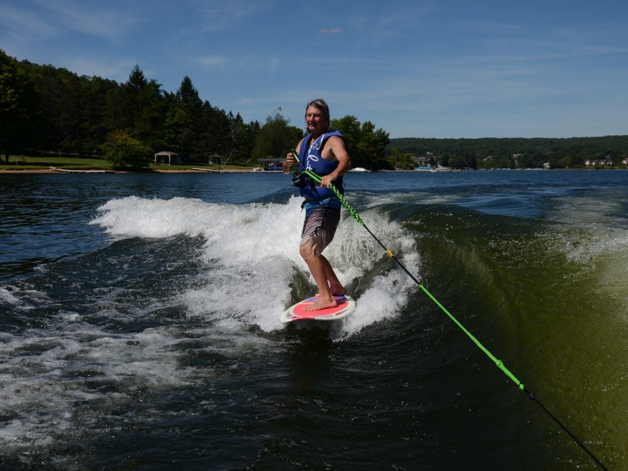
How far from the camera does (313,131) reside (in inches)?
225

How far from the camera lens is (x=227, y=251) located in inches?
394

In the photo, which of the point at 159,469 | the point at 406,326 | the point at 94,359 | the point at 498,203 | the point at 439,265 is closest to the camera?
the point at 159,469

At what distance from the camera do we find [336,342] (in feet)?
17.3

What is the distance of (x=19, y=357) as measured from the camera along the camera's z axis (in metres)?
4.56

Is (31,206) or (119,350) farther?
(31,206)

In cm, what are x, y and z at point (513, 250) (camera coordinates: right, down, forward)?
(249, 19, 612)

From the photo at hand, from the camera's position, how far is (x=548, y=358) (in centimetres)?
397

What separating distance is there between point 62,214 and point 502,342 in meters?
18.4

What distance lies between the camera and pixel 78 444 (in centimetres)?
310

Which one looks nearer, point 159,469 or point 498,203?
point 159,469

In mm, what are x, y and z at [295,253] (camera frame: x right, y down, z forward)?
(-346, 332, 9122)

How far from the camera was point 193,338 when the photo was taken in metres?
5.22

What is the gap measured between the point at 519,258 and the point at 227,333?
3.53 m

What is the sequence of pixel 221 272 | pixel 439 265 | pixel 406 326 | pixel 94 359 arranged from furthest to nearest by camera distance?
pixel 221 272 > pixel 439 265 > pixel 406 326 > pixel 94 359

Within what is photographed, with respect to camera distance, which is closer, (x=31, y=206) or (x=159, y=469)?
(x=159, y=469)

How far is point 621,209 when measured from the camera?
12.5 metres

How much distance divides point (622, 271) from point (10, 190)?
34338mm

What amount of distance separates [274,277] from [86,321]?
2.73 meters

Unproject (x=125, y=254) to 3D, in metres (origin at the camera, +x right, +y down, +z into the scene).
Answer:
(-4.01, 0.41, 10.30)

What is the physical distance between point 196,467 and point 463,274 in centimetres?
425

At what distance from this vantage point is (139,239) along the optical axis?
12.4 m

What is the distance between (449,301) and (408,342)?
3.31ft
